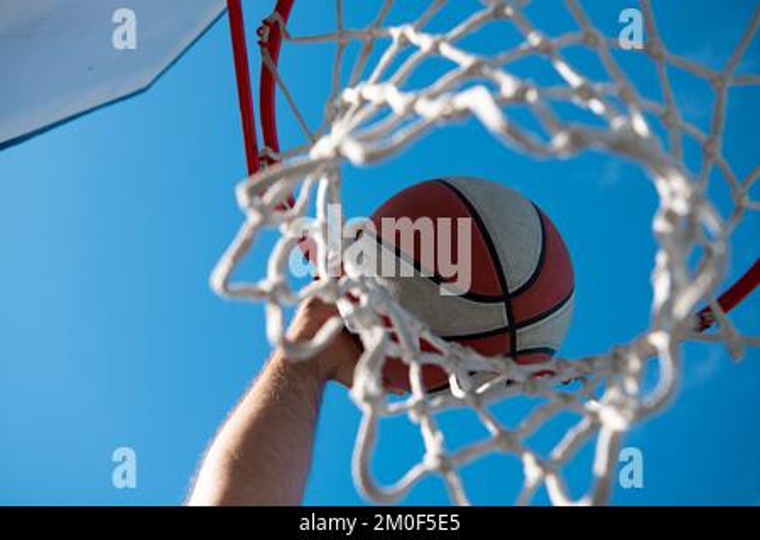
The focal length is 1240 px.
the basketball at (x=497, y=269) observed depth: 1.29 meters
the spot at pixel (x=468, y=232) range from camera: 1.30 meters
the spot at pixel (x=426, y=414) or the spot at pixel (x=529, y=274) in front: the spot at pixel (x=426, y=414)
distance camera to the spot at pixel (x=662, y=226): 0.91 meters
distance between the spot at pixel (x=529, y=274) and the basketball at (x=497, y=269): 0.04 meters
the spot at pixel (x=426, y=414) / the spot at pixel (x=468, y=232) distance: 0.30 meters
